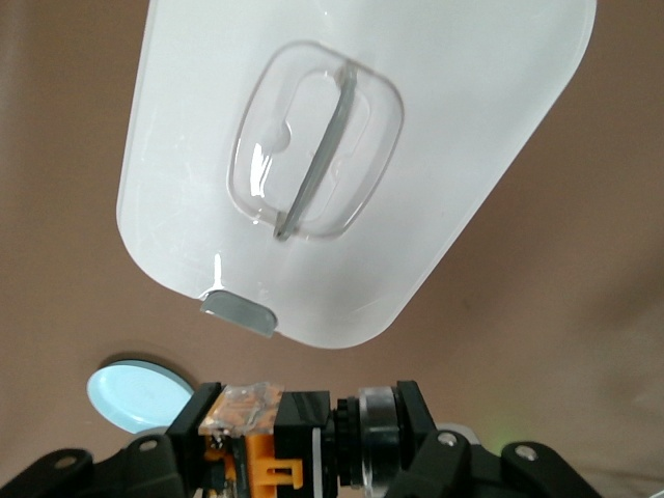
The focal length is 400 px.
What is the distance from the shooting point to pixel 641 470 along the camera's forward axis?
645 mm

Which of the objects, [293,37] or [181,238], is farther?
[181,238]

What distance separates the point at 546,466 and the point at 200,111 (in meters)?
0.253

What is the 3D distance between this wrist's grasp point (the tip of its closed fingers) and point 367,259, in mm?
156

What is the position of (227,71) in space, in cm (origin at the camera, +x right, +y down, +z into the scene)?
(-6.4, -10.9, 24.2)

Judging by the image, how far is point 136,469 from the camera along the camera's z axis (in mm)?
100

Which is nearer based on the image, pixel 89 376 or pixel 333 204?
pixel 333 204

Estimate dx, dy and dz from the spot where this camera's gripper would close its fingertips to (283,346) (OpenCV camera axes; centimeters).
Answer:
(-6.2, 7.7, 41.2)

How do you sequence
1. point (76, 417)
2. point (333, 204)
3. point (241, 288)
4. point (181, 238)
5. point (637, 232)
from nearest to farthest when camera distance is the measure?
point (333, 204) → point (181, 238) → point (241, 288) → point (637, 232) → point (76, 417)

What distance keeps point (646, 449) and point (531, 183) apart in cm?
51.1

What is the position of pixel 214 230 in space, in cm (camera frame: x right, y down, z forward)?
(-9.1, -1.5, 30.3)

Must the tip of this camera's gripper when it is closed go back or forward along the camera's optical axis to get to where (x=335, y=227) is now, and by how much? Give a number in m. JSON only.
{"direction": "forward", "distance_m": 0.130}

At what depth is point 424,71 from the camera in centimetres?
23.4

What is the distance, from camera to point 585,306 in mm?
491

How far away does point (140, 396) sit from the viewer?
0.664m

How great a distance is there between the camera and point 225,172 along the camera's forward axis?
278mm

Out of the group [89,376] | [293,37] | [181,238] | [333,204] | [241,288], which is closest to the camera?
[293,37]

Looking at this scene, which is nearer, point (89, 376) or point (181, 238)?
point (181, 238)

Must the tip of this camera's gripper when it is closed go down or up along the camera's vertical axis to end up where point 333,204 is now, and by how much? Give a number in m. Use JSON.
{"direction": "up", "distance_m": 0.092}

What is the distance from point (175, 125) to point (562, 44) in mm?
236

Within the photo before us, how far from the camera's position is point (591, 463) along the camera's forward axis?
649 mm

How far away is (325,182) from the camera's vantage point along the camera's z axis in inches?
10.84

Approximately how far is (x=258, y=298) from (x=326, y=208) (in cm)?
10.2

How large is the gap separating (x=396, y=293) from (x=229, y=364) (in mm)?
380

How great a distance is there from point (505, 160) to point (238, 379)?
51.7cm

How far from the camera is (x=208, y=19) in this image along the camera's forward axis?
0.744 feet

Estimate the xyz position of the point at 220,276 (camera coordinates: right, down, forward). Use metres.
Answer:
(-0.092, 0.021, 0.325)
